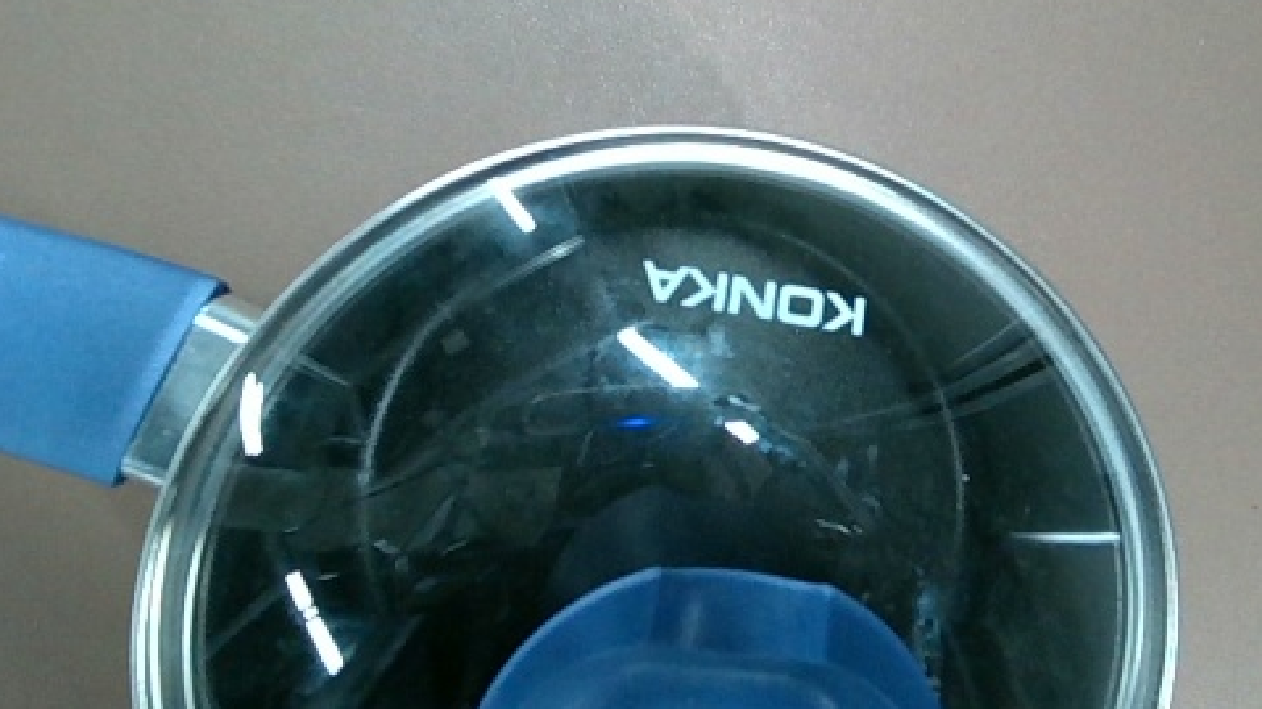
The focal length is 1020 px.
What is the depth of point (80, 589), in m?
0.239
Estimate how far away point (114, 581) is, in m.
0.240
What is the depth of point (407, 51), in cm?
24.4
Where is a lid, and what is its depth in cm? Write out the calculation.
Location: (612, 354)
Edges: (183, 456), (1139, 436)
Apparent size = √((1139 − 183)² + (456 − 436)²) = 956 px
Real size ≈ 15.5 cm
Depth = focal length × real size ÷ apparent size = 1020 × 15.5 ÷ 956 = 16.5 cm
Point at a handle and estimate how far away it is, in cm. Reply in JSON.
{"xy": [43, 336], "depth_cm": 16.0}
